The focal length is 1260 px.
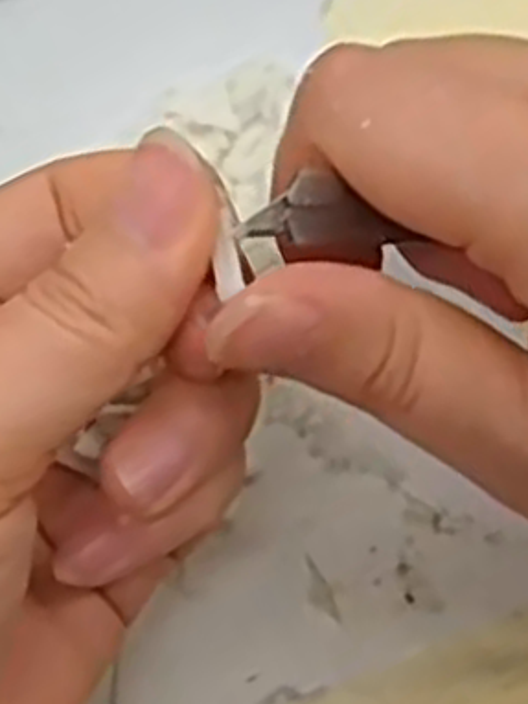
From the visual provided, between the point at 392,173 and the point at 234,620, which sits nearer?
the point at 392,173

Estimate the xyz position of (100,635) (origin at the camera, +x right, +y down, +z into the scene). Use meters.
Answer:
(-0.026, 0.046, 0.201)

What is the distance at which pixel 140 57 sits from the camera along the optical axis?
273mm

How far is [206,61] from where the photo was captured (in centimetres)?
27.2

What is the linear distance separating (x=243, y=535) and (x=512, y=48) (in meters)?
0.106

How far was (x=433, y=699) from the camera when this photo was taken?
0.778 ft

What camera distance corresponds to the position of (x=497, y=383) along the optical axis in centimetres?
17.8

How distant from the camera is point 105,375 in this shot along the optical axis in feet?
0.546

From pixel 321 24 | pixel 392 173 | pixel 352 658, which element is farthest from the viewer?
pixel 321 24

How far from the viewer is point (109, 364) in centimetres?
16.6

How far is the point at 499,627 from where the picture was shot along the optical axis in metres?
0.243

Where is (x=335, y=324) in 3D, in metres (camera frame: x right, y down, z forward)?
(0.009, -0.004, 0.170)

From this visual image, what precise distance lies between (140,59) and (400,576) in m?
0.122

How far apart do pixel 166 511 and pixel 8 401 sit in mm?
35

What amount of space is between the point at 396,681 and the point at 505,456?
2.93 inches

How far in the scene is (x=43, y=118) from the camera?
0.267m

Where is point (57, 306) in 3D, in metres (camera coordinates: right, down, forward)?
(-0.028, -0.006, 0.166)

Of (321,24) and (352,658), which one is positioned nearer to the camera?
(352,658)

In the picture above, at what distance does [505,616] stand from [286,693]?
0.144 ft

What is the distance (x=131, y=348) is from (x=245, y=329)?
0.015m

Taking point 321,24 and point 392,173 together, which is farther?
point 321,24

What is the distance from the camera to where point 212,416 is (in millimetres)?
187

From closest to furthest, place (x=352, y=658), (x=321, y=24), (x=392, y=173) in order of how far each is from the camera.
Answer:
(x=392, y=173)
(x=352, y=658)
(x=321, y=24)
